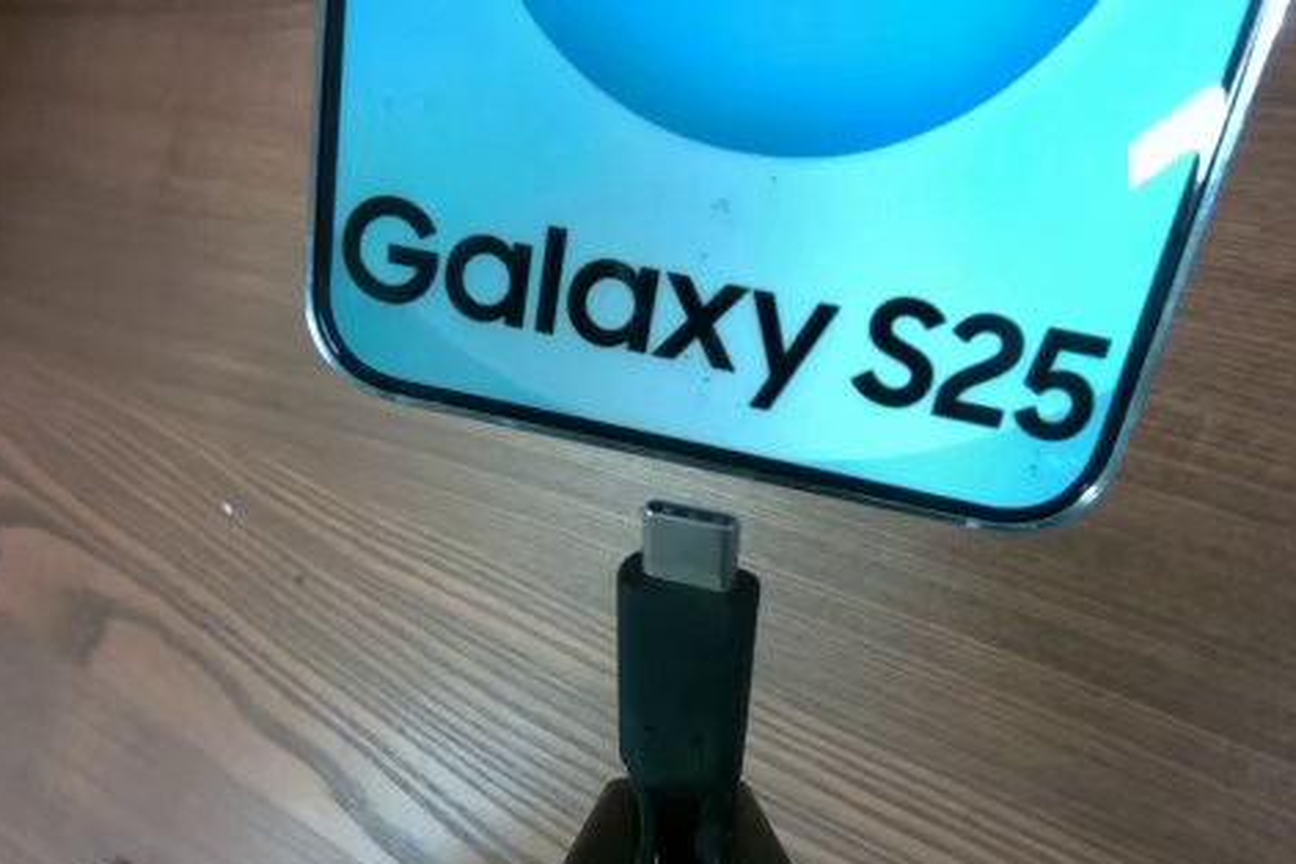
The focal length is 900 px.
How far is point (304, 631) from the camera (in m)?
0.427
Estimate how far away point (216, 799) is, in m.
0.437
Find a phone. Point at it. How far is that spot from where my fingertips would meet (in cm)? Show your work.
Where the fingertips would meet: pixel (676, 820), depth ≈ 9.5 cm
Phone: pixel (763, 238), depth ≈ 6.4 cm
Forward = object depth - fingertip depth = 6.4 - 9.5 = -3.1 cm
Right of the fingertips ≈ 0.6 cm
Down from the fingertips ≈ -5.3 cm
Distance = sqrt(forward^2 + right^2 + down^2) = sqrt((-3.1)^2 + 0.6^2 + (-5.3)^2) = 6.2 cm
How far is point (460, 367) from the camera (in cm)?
7.0
